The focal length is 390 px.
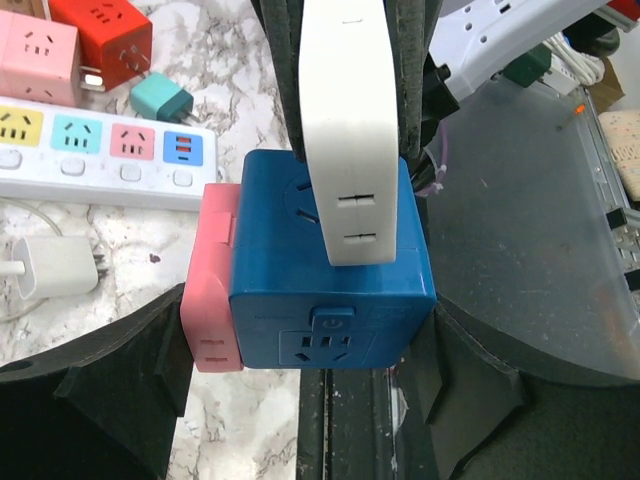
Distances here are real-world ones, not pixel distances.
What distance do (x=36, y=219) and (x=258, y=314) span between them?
0.295 metres

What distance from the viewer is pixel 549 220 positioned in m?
0.599

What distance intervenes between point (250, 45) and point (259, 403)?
0.414 metres

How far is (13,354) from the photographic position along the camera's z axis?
274 millimetres

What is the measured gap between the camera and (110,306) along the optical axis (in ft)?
1.017

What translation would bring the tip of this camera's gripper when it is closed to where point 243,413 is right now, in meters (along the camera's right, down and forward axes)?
(-0.059, 0.119, 0.170)

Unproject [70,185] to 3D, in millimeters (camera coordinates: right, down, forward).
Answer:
(-199, -47, 305)

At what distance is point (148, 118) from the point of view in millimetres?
378

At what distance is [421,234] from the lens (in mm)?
122

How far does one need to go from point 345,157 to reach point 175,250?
0.311 meters

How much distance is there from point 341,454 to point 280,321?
0.909ft

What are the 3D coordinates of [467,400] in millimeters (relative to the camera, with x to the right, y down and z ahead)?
(33, 36, 90)

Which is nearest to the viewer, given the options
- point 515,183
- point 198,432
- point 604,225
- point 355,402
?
point 198,432

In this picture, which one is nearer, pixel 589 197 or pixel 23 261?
pixel 23 261

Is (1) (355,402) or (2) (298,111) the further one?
(1) (355,402)

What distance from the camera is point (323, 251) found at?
0.372ft

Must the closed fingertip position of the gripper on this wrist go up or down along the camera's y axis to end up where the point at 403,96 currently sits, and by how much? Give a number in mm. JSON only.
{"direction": "up", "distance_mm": 53}

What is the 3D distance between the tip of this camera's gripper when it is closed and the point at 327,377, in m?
0.238

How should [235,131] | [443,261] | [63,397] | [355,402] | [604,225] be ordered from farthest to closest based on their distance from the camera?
1. [604,225]
2. [443,261]
3. [235,131]
4. [355,402]
5. [63,397]

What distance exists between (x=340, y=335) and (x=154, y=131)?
0.307 metres

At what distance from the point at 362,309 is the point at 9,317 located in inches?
11.58

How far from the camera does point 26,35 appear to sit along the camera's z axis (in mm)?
306

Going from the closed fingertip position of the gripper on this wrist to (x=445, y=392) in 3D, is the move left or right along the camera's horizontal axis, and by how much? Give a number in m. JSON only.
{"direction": "right", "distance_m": 0.040}

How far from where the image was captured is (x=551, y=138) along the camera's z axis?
2.285 ft

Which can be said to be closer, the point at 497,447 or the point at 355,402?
the point at 497,447

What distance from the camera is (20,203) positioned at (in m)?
0.310

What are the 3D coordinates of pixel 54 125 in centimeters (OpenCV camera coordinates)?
(-22.0, -9.8, 31.7)
